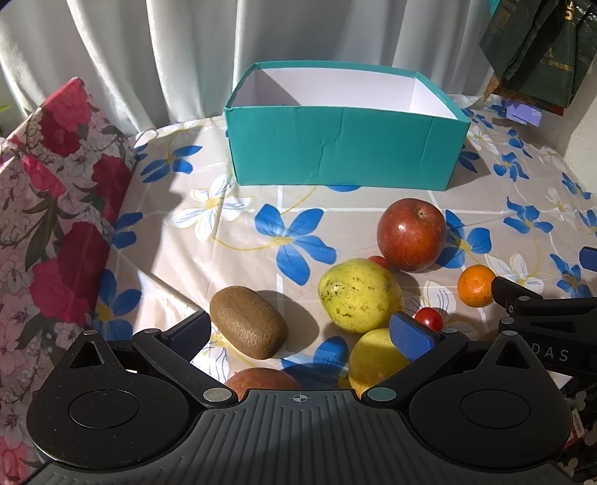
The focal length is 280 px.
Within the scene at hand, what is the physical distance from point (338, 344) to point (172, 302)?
0.515 ft

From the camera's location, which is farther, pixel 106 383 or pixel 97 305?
pixel 97 305

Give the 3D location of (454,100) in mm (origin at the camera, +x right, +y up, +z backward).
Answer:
(399, 374, -564)

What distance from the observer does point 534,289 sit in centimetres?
24.4

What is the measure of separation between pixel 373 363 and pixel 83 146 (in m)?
0.413

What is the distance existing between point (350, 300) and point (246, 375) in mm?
88

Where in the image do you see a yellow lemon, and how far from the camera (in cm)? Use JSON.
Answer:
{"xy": [373, 358], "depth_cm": 16.9}

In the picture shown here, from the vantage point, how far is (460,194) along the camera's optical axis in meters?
0.343

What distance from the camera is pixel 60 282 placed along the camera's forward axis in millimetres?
201

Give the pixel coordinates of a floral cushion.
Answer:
(49, 224)

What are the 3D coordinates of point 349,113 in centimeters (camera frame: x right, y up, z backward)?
(5.3, 13.9, -26.5)

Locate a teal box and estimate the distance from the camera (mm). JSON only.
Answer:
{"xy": [343, 149], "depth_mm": 302}

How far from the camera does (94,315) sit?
0.234 m

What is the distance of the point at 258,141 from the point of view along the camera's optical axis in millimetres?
295

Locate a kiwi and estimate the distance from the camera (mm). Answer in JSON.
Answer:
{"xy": [248, 327], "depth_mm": 196}

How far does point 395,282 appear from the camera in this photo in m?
0.213

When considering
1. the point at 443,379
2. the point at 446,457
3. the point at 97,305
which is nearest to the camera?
the point at 446,457

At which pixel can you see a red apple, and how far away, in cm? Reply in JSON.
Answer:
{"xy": [410, 235], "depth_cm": 23.4}

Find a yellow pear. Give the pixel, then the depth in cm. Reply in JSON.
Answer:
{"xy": [358, 295], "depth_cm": 19.2}

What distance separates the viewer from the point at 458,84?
0.547m

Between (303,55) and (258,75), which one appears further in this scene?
(303,55)

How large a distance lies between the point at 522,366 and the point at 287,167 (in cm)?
30.7

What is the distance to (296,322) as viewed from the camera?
0.778 ft
